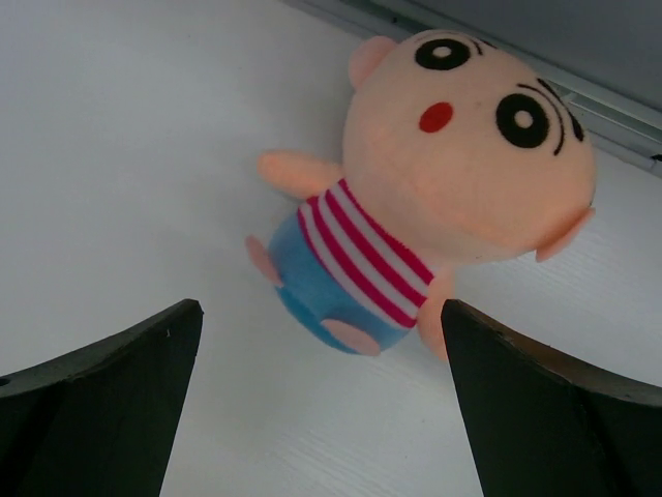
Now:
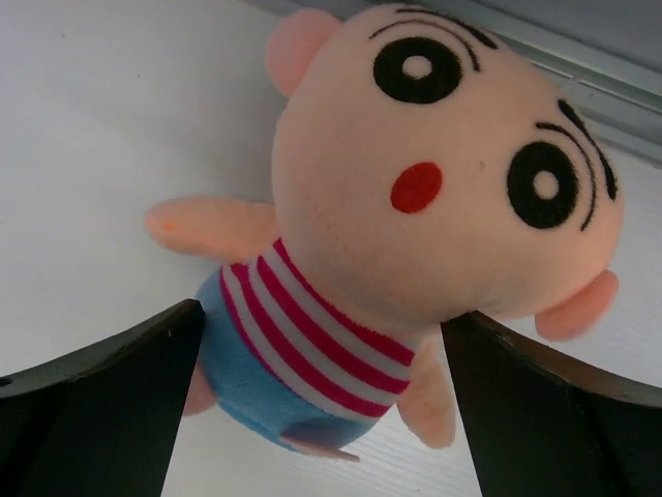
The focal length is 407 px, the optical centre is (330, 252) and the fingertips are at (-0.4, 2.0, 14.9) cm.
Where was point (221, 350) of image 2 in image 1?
[291, 251]
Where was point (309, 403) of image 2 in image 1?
[348, 293]
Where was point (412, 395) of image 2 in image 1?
[427, 310]
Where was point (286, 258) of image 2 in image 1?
[345, 189]
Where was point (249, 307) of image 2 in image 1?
[315, 221]
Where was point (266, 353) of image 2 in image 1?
[322, 252]
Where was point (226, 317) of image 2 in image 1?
[298, 229]
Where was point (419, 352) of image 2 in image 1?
[438, 277]
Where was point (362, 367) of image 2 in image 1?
[389, 270]
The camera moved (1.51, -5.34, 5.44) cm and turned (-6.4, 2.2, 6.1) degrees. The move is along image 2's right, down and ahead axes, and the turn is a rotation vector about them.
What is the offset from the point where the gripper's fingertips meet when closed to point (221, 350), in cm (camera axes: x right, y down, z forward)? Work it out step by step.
Match in image 1: (291, 251)
Lens distortion: small
Corrected for the turn = (291, 251) rotated by (6.4, -2.2, -6.1) degrees = (273, 210)
Parallax in y = 210 - 350 = -140 px
Pixels from centre = 210 - 252 = -42 px
Depth = (focal length * move down - pixels from centre * move ahead) / parallax = (407 * (-5.34) - (-42) * 5.44) / (-140) = (-2173.38 - (-228.48)) / (-140) = -1944.9 / (-140) = 13.9 cm
Right of the camera = (x - centre x) * depth / focal length = (221 - 330) * 13.9 / 407 = -3.7 cm
Down from the camera = (y - centre y) * depth / focal length = (350 - 252) * 13.9 / 407 = 3.3 cm
From the fingertips = (right, down, depth) - fingertips = (-3.7, 3.3, 13.9) - (-0.4, 2.0, 14.9) = (-3.3, 1.3, -1.0) cm
Would closing now pinch that exact spot? maybe
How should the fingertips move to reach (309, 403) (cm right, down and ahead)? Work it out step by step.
Match in image 1: (348, 293)
Lens distortion: small
Corrected for the turn = (348, 293) rotated by (6.4, -2.2, -6.1) degrees = (334, 246)
Parallax in y = 246 - 403 = -157 px
Pixels from centre = 246 - 252 = -6 px
Depth = (focal length * move down - pixels from centre * move ahead) / parallax = (407 * (-5.34) - (-6) * 5.44) / (-157) = (-2173.38 - (-32.64)) / (-157) = -2140.74 / (-157) = 13.6 cm
Right of the camera = (x - centre x) * depth / focal length = (309 - 330) * 13.6 / 407 = -0.7 cm
Down from the camera = (y - centre y) * depth / focal length = (403 - 252) * 13.6 / 407 = 5.0 cm
From the fingertips = (right, down, depth) - fingertips = (-0.7, 5.0, 13.6) - (-0.4, 2.0, 14.9) = (-0.3, 3.0, -1.3) cm
Would closing now pinch that exact spot? maybe
